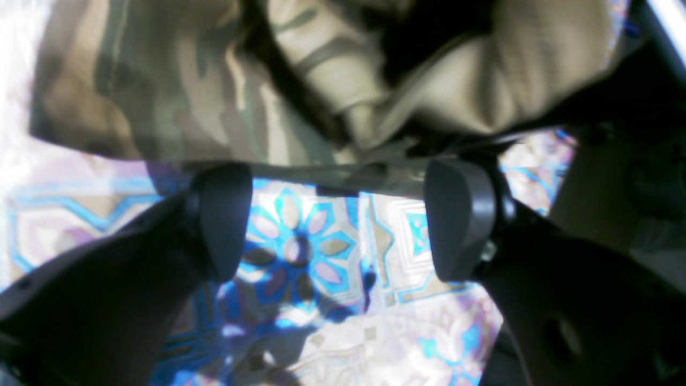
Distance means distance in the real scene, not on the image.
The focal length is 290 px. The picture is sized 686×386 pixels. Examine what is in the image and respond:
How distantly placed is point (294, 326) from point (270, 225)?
59mm

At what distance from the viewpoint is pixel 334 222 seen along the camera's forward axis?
18.0 cm

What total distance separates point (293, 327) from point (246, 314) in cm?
2.7

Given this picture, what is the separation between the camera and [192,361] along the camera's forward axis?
145mm

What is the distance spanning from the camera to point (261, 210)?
165 mm

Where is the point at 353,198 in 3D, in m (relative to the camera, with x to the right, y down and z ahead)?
(0.003, 0.001, 0.186)

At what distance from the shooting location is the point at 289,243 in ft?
0.56

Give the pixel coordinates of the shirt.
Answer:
(214, 91)

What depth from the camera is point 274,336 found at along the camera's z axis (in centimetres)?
16.1

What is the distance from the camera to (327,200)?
7.08 inches

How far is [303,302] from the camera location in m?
0.17

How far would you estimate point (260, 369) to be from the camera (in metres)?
0.16

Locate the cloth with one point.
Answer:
(321, 300)

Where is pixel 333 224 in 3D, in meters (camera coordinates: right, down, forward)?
(-0.010, 0.018, 0.180)
